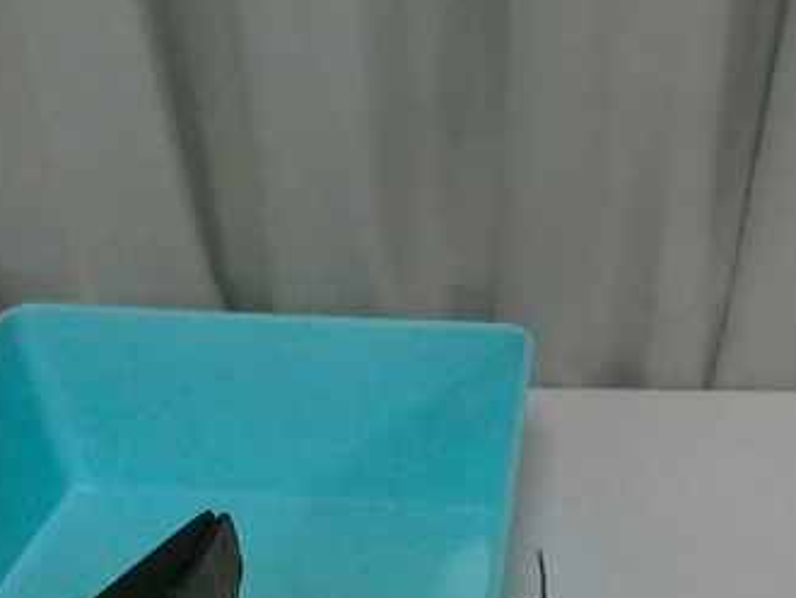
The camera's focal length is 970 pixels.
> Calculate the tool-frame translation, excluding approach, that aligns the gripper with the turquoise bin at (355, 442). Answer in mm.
left 89 mm and down 214 mm
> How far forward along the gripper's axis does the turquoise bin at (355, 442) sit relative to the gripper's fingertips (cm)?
around 29.4 cm
